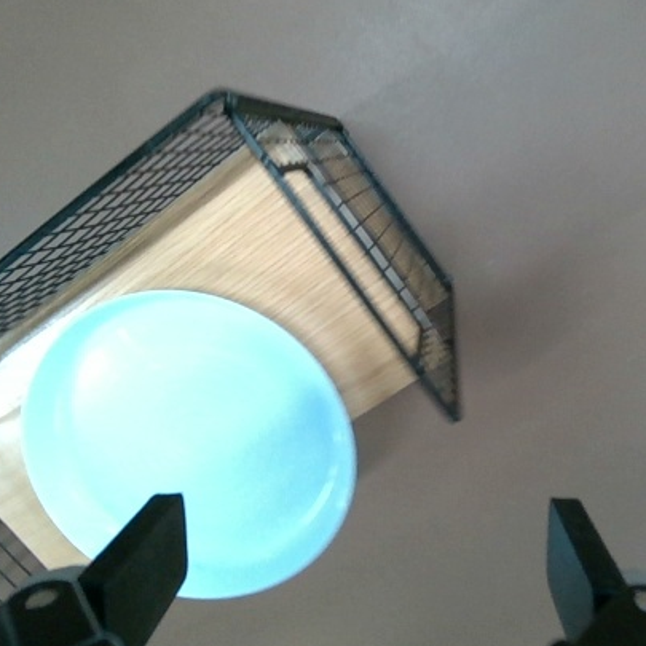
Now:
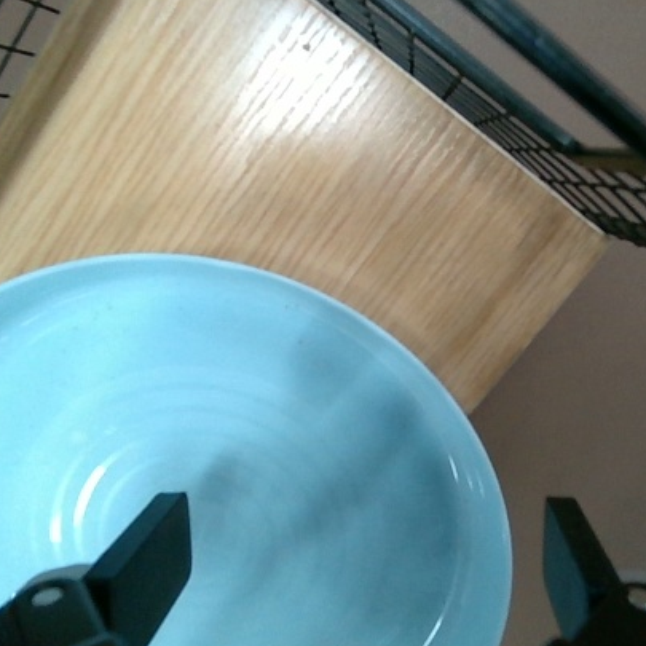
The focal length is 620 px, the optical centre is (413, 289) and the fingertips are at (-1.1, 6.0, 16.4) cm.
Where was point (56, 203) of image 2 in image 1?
[183, 251]
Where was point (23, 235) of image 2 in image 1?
[161, 261]
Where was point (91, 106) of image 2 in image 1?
[215, 214]
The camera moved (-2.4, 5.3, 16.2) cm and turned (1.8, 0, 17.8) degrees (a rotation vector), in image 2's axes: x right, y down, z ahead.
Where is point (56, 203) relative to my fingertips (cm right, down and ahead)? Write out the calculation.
Match in image 1: (183, 251)
Lens distortion: small
Corrected for the turn = (183, 251) rotated by (-1.8, 0, -17.8) degrees = (185, 342)
Shift in y = 342 − 203 = 139 px
Pixels from centre = 342 − 289 = 53 px
Depth = (focal length × move down − pixels from centre × move ahead) ÷ shift = (620 × 5.3 − 53 × 16.2) ÷ 139 = (3286 − 858.6) ÷ 139 = 2427.4 ÷ 139 = 17.5 cm
Right of the camera = (x − centre x) × depth ÷ focal length = (56 − 413) × 17.5 ÷ 620 = -10.1 cm
Down from the camera = (y − centre y) × depth ÷ focal length = (203 − 289) × 17.5 ÷ 620 = -2.4 cm
From the fingertips = (right, down, depth) − fingertips = (-10.1, -2.4, 17.5) − (-1.1, 6.0, 16.4) = (-9.0, -8.4, 1.1) cm
Between the fingers? no
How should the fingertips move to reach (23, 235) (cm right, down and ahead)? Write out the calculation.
Match in image 1: (161, 261)
Lens distortion: small
Corrected for the turn = (161, 261) rotated by (-1.8, 0, -17.8) degrees = (167, 359)
Shift in x = 167 − 23 = 144 px
Pixels from centre = 167 − 413 = -246 px
Depth = (focal length × move right − pixels from centre × move ahead) ÷ shift = (620 × (-2.4) − (-246) × 16.2) ÷ 144 = (-1488 − (-3985.2)) ÷ 144 = 2497.2 ÷ 144 = 17.3 cm
Right of the camera ≈ -11.0 cm
Down from the camera ≈ -1.5 cm
From the fingertips = (right, down, depth) − fingertips = (-11.0, -1.5, 17.3) − (-1.1, 6.0, 16.4) = (-9.9, -7.5, 0.9) cm
Between the fingers? no
